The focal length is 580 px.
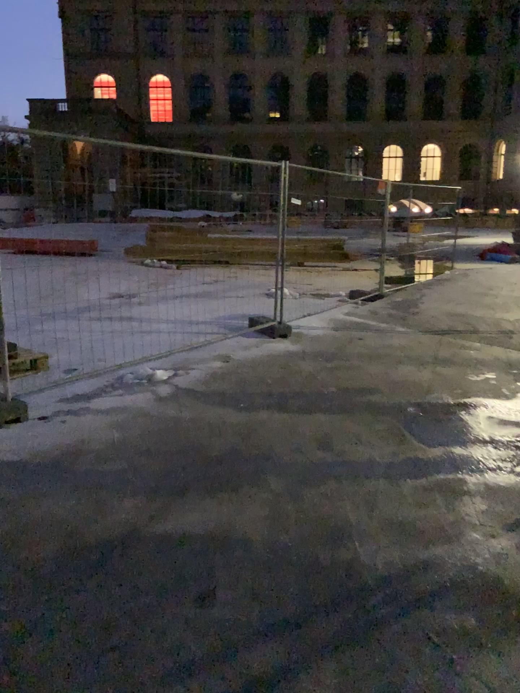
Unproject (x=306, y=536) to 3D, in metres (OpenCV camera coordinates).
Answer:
(0.22, 0.92, 2.70)

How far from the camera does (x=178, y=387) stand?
4.75 m

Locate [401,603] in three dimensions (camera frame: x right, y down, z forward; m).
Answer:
(0.56, 1.04, 2.25)

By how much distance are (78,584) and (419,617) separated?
4.38 feet

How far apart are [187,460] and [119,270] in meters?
1.90

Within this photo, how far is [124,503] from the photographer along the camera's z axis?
2934mm

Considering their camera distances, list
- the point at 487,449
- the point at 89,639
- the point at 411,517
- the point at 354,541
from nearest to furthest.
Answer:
the point at 89,639, the point at 354,541, the point at 411,517, the point at 487,449

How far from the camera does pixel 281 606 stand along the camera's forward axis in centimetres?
222

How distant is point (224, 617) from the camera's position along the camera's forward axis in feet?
7.06

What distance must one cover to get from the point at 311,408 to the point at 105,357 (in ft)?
5.75

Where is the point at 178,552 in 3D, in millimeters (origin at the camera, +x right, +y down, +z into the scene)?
(-353, 942, 2541)

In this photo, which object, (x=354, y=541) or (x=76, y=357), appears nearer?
(x=354, y=541)

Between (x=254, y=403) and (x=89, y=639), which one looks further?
(x=254, y=403)

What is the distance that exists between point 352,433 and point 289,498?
3.47 feet

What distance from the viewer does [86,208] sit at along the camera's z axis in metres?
4.30

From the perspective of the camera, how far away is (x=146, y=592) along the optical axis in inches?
89.3

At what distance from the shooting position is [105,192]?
443 cm

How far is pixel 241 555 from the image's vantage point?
2535 millimetres

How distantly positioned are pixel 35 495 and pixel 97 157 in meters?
2.54

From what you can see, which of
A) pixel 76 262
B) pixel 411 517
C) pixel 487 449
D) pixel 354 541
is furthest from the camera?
pixel 76 262

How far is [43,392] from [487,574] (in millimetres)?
3271

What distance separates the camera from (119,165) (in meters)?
4.49
